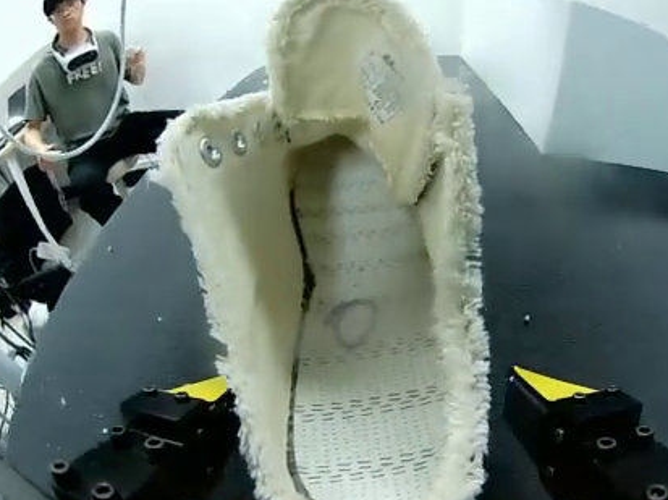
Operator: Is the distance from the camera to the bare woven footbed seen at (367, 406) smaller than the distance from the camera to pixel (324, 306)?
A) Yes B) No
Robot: A) Yes
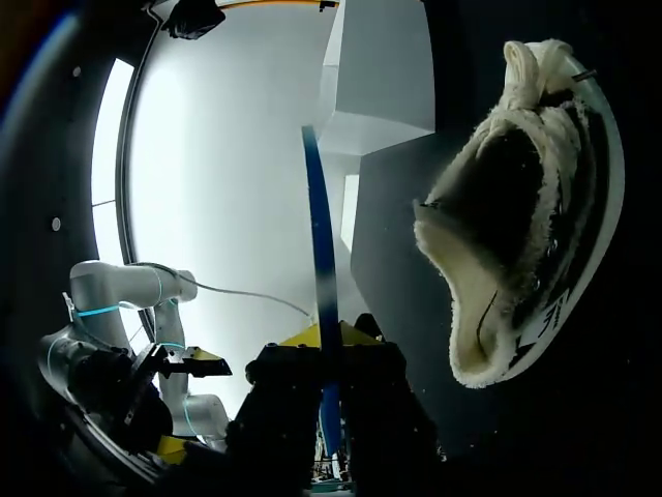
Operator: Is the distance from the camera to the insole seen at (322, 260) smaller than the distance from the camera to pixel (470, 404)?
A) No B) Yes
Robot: B) Yes
